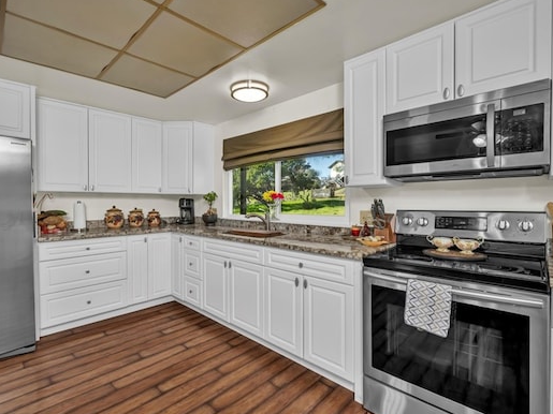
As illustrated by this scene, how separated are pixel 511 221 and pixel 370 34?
1427mm

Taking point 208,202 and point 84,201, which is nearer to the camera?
point 84,201

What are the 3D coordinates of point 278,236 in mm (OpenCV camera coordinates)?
(12, 276, 2834)

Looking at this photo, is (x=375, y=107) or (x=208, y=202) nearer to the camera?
(x=375, y=107)

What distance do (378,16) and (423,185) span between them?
1.15 meters

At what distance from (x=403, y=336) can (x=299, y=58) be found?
1.95 meters

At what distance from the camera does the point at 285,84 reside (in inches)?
106

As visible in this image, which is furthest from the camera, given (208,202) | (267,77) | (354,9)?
(208,202)

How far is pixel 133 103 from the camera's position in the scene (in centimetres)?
307

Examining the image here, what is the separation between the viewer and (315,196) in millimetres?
3054

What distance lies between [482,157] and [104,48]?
2413mm

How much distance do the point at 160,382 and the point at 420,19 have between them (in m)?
2.82

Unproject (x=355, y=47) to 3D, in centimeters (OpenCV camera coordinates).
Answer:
(54, -110, 211)

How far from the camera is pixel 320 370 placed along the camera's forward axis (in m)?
2.14

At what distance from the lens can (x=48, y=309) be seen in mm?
2637

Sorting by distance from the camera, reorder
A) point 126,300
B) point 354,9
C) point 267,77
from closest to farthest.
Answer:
point 354,9 < point 267,77 < point 126,300

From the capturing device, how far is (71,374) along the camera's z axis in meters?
2.06

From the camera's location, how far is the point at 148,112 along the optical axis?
3379 millimetres

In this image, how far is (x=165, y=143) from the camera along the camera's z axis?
3.78 metres

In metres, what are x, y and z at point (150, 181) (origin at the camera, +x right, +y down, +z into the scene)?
(-1.58, -0.32, 3.66)

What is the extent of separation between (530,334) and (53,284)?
11.2ft

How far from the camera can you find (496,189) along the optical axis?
197 cm

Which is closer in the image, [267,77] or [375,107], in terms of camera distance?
[375,107]
